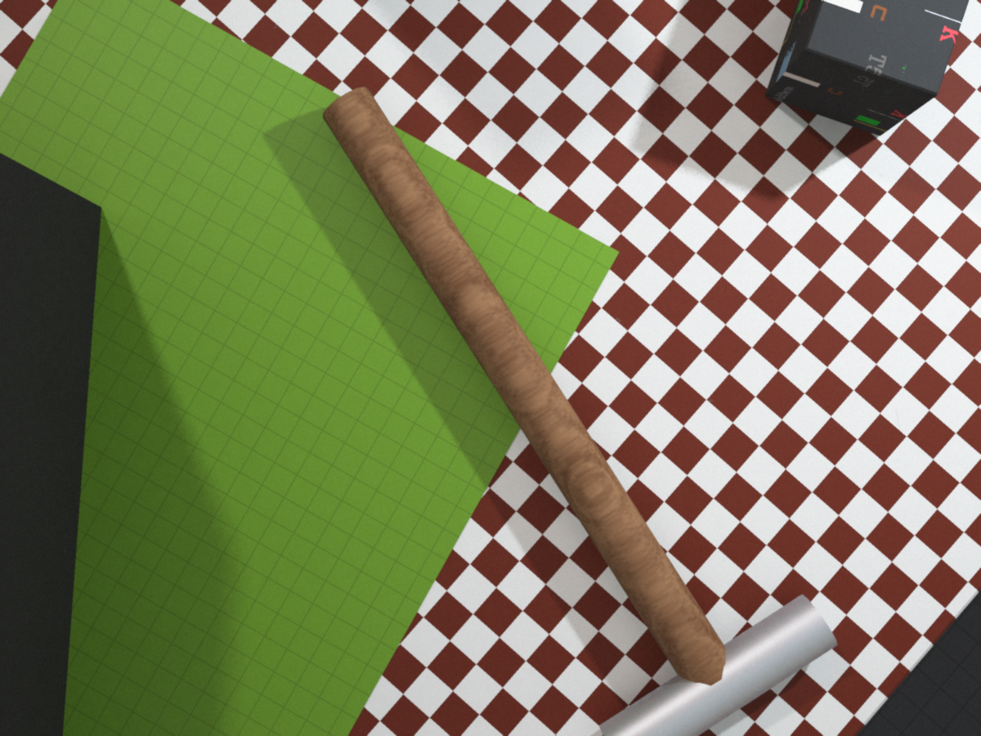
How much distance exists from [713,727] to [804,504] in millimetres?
112

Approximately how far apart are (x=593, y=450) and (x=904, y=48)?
0.214m

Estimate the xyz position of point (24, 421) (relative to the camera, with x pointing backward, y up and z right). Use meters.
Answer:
(-0.454, -0.022, -0.189)

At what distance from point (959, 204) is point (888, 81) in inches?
3.74

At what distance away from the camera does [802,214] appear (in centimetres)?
52.8

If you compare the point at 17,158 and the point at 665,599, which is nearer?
the point at 665,599

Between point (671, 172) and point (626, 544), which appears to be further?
point (671, 172)

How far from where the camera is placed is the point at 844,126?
53.0 centimetres

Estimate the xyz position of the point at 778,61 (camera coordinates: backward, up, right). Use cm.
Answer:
(-52.3, 14.3, 13.5)

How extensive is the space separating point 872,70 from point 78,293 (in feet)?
1.175

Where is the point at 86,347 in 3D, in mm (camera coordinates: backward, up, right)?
(-518, 10, -188)

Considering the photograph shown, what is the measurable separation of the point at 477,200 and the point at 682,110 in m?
0.107

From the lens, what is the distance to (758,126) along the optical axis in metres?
0.530

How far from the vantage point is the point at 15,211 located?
1.426 ft

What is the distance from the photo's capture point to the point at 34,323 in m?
0.458

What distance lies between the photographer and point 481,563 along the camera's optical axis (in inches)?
20.51

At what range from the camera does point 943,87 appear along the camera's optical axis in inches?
20.90

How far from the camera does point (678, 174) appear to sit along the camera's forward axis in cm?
52.9

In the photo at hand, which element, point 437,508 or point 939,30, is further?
point 437,508

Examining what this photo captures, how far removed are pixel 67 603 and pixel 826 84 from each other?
414 millimetres

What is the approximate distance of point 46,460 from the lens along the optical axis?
0.479 metres
